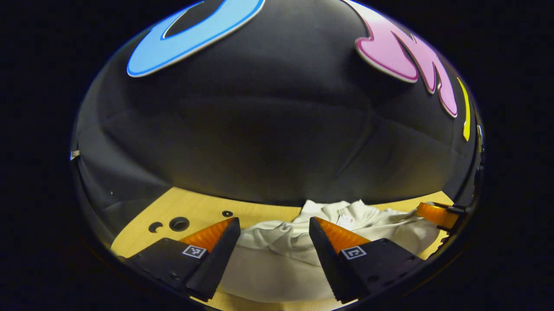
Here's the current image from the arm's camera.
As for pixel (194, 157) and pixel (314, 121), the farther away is pixel (194, 157).
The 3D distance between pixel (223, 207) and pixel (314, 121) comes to 29 cm.
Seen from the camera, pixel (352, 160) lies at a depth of 20 cm.
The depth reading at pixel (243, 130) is 18 cm.
